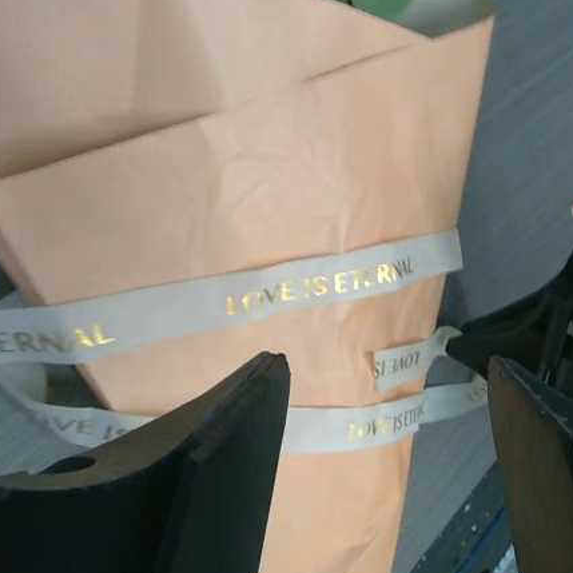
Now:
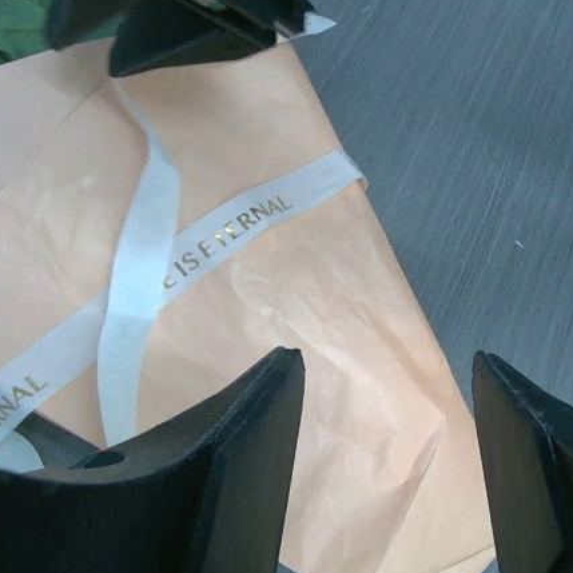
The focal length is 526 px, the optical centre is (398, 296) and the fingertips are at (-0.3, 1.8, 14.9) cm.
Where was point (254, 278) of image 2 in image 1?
[354, 327]
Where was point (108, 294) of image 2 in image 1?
[230, 280]
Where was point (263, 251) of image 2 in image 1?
[375, 306]
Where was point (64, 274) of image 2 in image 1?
[203, 237]
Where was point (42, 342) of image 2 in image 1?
[134, 294]
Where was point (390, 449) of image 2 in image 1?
[356, 516]
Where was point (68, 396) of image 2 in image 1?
[127, 361]
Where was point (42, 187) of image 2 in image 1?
[244, 136]
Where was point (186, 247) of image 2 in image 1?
[327, 271]
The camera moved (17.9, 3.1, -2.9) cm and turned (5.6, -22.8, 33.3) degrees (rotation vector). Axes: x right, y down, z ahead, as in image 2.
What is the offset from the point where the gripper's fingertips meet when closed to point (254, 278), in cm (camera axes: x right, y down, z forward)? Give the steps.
In image 1: (354, 327)
Lens distortion: small
With the camera's turn undone = (354, 327) rotated by (-5.6, 22.8, -33.3) degrees = (600, 338)
Disparity in x = 600 - 254 = 346 px
Pixels from centre = 600 - 398 = 202 px
Depth = (focal length * move right - pixels from centre * move ahead) / disparity = (526 * 17.9 - 202 * (-2.9)) / 346 = (9415.4 - (-585.8)) / 346 = 10001.2 / 346 = 28.9 cm
Right of the camera = (x - centre x) * depth / focal length = (254 - 398) * 28.9 / 526 = -7.9 cm
Down from the camera = (y - centre y) * depth / focal length = (278 - 296) * 28.9 / 526 = -1.0 cm
From the fingertips = (right, down, depth) - fingertips = (-7.9, -1.0, 28.9) - (-0.3, 1.8, 14.9) = (-7.6, -2.8, 14.0) cm
Between the fingers? no
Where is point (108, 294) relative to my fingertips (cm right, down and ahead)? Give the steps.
In image 1: (230, 280)
Lens distortion: small
With the camera's turn undone = (230, 280) rotated by (-5.6, 22.8, -33.3) degrees = (466, 362)
Disparity in x = 466 - 108 = 358 px
Pixels from centre = 466 - 398 = 68 px
Depth = (focal length * move right - pixels from centre * move ahead) / disparity = (526 * 17.9 - 68 * (-2.9)) / 358 = (9415.4 - (-197.2)) / 358 = 9612.6 / 358 = 26.9 cm
Right of the camera = (x - centre x) * depth / focal length = (108 - 398) * 26.9 / 526 = -14.8 cm
Down from the camera = (y - centre y) * depth / focal length = (294 - 296) * 26.9 / 526 = -0.1 cm
From the fingertips = (right, down, depth) - fingertips = (-14.8, -0.1, 26.9) - (-0.3, 1.8, 14.9) = (-14.5, -1.9, 12.0) cm
Between the fingers? no
